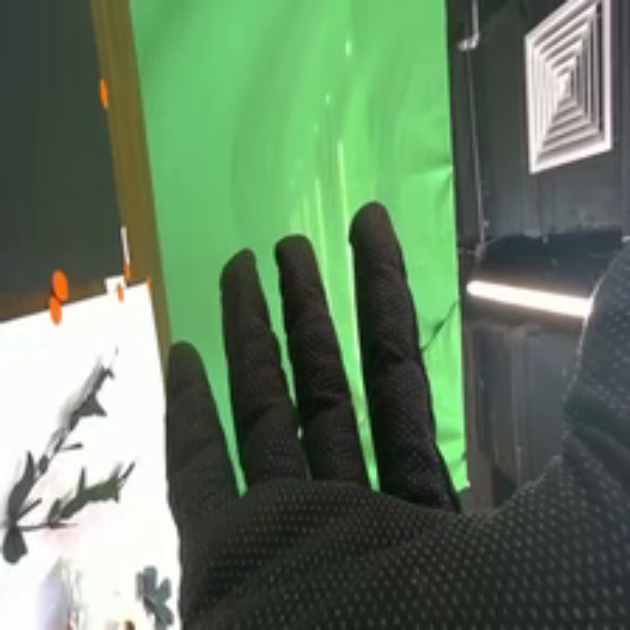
distance from camera to the spot at (23, 547) (centimeters)	19.2
direct distance the spot at (40, 243)–the leafy stem at (23, 485) (centimeters)	9.4
the leafy stem at (23, 485) z distance from camera (centimeters)	19.5
est. distance the spot at (23, 547) to the spot at (77, 549) (centimeters)	4.4
